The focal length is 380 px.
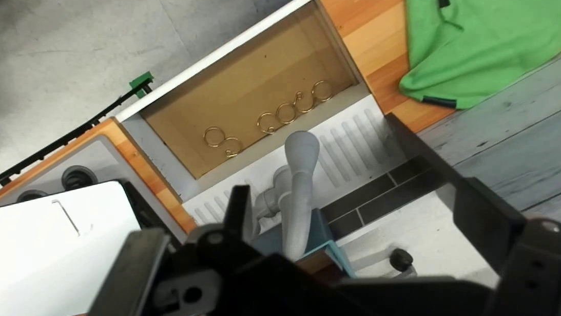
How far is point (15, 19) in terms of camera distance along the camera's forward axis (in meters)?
1.036

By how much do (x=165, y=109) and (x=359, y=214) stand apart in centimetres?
35.8

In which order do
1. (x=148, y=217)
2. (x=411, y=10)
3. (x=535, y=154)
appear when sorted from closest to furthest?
(x=535, y=154) < (x=411, y=10) < (x=148, y=217)

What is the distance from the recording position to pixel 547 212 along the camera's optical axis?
297mm

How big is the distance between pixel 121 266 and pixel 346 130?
0.464 m

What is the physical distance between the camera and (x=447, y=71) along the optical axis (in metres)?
0.477

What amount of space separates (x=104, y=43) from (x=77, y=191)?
66.4 centimetres

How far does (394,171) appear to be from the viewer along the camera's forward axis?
0.542 m

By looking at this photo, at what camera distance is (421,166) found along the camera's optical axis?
18.08 inches

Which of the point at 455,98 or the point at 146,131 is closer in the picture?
the point at 455,98

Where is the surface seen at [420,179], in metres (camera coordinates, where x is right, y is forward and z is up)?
(0.182, 0.483, -0.028)

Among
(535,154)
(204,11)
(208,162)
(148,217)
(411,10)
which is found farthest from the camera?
(204,11)

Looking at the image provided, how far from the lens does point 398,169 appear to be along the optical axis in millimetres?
537

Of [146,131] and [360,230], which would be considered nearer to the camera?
[360,230]

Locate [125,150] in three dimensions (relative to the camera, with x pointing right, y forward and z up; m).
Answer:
(-0.225, 0.557, 0.011)

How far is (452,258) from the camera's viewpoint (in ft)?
1.657

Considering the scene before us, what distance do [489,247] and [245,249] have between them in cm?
8.9

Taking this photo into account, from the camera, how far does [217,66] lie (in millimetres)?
598

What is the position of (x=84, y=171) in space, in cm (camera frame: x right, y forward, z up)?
(-27.9, 55.0, -2.0)

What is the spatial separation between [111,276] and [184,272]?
20mm

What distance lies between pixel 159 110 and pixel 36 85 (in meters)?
0.699

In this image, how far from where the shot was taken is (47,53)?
3.506ft
